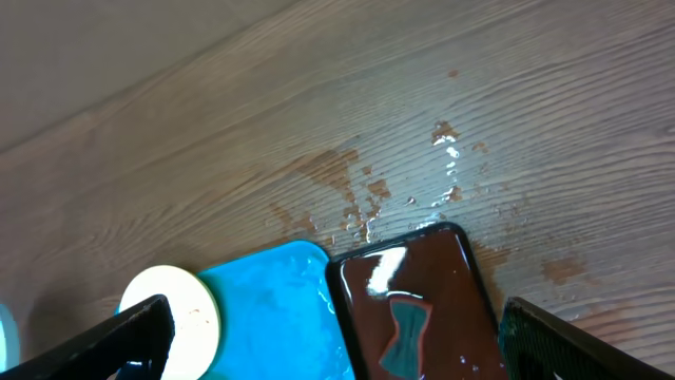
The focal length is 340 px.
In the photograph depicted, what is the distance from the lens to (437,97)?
0.47 metres

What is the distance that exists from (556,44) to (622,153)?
15.8cm

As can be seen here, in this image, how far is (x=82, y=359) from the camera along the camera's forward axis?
6.3cm

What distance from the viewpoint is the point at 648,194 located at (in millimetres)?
387

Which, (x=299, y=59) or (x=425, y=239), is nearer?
(x=425, y=239)

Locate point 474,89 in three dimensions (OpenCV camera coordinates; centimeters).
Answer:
(18.9, -13.4, 46.0)

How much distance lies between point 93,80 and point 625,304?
0.87 m

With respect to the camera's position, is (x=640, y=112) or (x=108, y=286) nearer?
(x=640, y=112)

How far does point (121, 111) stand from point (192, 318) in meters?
0.42

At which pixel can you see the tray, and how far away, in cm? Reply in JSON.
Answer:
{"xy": [280, 306], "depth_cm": 50.6}

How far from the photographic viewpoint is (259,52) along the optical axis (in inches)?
22.66

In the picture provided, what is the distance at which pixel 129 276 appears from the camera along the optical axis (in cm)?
60.5

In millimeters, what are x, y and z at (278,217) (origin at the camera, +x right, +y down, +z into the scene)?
(-85, 46, 528)

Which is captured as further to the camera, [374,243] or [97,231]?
[97,231]

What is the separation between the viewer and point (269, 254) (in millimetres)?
520

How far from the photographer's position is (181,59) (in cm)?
62.6

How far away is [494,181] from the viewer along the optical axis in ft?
1.44

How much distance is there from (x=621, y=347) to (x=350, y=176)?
37.5 cm

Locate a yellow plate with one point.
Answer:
(179, 317)
